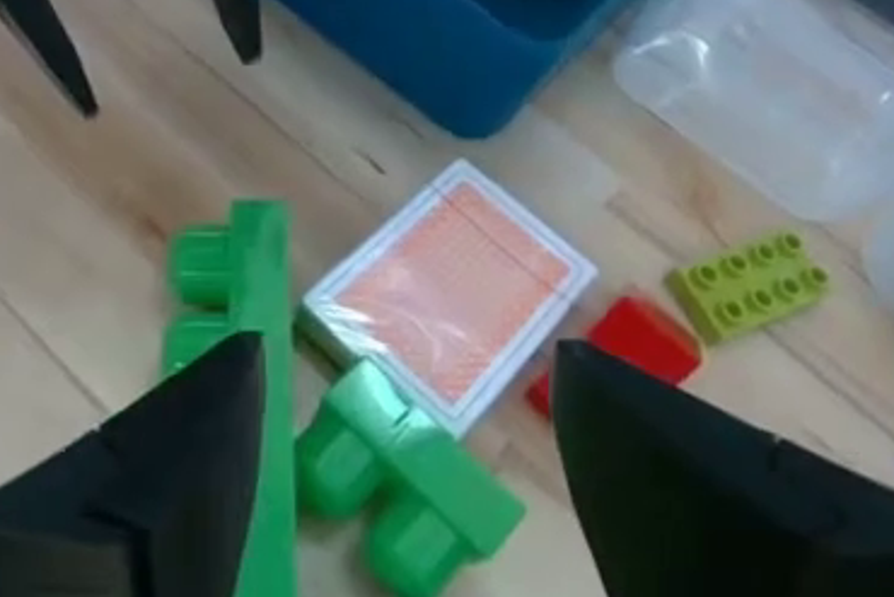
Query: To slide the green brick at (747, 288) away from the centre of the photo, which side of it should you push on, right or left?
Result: left
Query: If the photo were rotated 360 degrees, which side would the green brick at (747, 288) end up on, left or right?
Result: right
